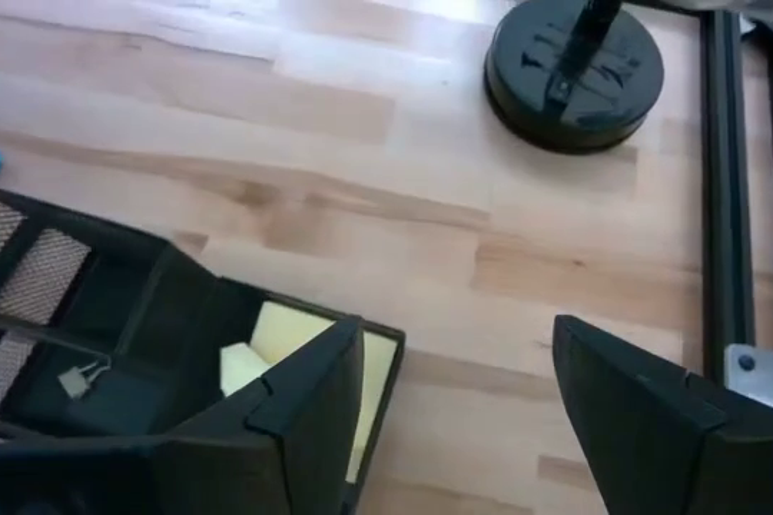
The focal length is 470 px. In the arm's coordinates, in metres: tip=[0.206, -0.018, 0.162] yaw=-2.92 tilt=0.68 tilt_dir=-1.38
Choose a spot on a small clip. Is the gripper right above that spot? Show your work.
Small clip: at (76, 379)
Spot straight below the gripper: (436, 380)
Gap right in the image ≈ -0.206 m
Gap up in the image ≈ -0.001 m
Image right, in the arm's axes = (cos(yaw), sin(yaw)) = (cos(-2.92), sin(-2.92)) = (-0.976, -0.220)
Image up, in the arm's axes = (-sin(yaw), cos(yaw)) = (0.220, -0.976)
Move = gap right × image right + gap up × image up = -0.206 × (-0.976, -0.220) + (-0.001) × (0.220, -0.976) = (0.201, 0.046) m
New position = tip + move = (0.206, -0.018) + (0.201, 0.046) = (0.407, 0.028) m
Distance to move = √(0.201² + 0.046²) = 0.206 m
Lined up (within 0.02 m)? 0.206 ≥ 0.02, so no
